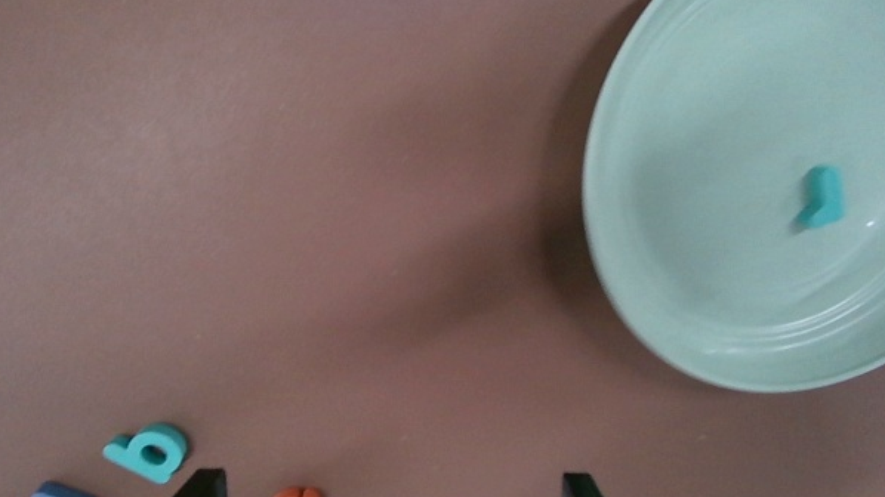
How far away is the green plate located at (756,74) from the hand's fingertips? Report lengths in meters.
It measures 0.216 m.

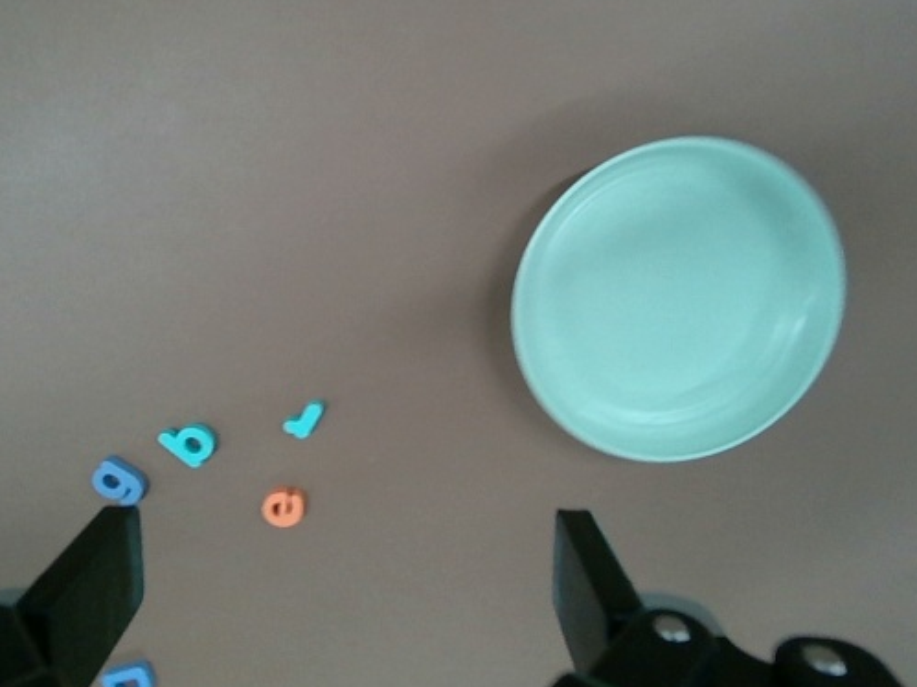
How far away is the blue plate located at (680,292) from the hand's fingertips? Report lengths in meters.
It measures 0.336 m.

